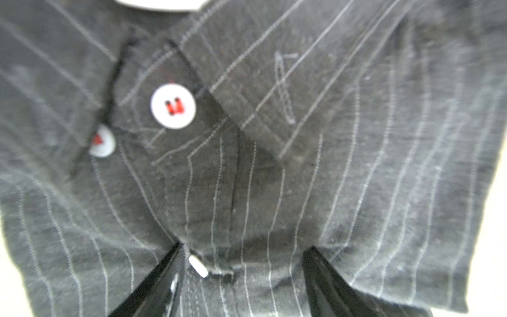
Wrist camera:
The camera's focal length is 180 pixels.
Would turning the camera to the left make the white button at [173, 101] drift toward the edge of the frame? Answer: No
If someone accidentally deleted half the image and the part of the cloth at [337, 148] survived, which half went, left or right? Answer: Left
